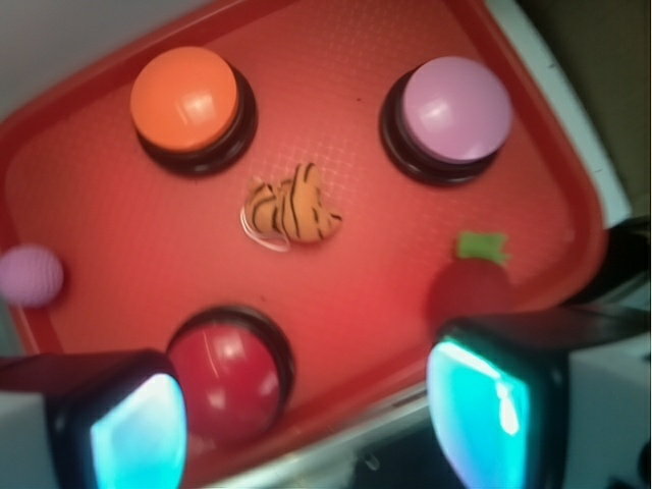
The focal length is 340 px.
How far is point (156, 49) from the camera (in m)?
0.237
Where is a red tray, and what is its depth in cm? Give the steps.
Pixel: (153, 245)
Endpoints: (173, 22), (382, 397)
Span in the image = sqrt((382 - 173)**2 + (397 - 22)**2) = 429 px
Real span ~ 30.1 cm
Depth = focal length * real span / span in the image = 340 * 30.1 / 429 = 23.9 cm
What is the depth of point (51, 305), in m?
0.225
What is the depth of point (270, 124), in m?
0.239
